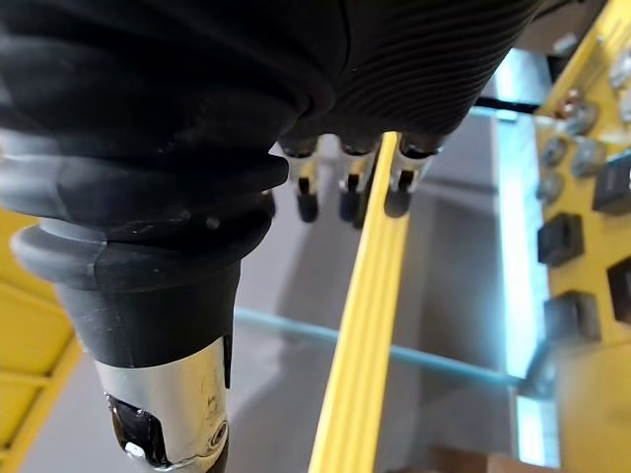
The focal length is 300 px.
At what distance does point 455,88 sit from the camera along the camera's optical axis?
64 mm

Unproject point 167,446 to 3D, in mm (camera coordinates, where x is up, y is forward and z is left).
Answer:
(-62, 94, 45)

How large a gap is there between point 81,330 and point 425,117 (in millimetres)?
97

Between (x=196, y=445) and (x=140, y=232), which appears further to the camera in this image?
(x=196, y=445)

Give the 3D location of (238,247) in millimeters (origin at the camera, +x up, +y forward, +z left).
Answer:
(0, 70, 17)

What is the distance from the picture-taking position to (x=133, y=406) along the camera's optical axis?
0.084 meters

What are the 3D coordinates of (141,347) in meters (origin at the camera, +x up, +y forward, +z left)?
(-0.024, 0.074, 0.042)

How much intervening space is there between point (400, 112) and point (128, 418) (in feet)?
0.366

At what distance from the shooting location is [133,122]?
0.151ft

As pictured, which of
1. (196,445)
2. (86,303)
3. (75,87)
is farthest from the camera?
(196,445)

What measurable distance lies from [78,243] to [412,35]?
7.2 cm

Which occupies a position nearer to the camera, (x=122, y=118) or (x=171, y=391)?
(x=122, y=118)

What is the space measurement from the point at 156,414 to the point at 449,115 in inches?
4.45

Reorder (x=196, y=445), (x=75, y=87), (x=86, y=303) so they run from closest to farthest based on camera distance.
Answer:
(x=75, y=87) < (x=86, y=303) < (x=196, y=445)

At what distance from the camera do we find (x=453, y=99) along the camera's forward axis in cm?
6.7

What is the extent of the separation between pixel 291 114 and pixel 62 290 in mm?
61

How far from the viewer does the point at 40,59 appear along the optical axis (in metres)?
0.039

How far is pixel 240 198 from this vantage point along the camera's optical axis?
6.6 cm

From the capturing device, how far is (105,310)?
0.066m

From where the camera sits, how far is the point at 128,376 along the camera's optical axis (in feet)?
0.256

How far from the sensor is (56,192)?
4.9 centimetres

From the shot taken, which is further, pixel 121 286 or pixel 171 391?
pixel 171 391

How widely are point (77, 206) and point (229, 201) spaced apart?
0.085ft
